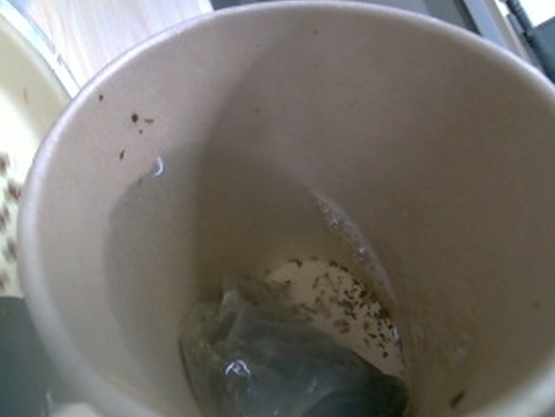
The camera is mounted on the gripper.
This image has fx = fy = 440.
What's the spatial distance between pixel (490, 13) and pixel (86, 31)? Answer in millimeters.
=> 1216 millimetres
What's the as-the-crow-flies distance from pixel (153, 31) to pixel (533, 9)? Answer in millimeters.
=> 1396 millimetres
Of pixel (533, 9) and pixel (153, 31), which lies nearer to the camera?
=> Pixel (153, 31)
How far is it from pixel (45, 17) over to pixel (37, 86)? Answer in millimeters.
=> 195 millimetres
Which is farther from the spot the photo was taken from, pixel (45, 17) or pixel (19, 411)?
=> Pixel (45, 17)
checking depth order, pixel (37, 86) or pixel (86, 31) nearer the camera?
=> Pixel (37, 86)
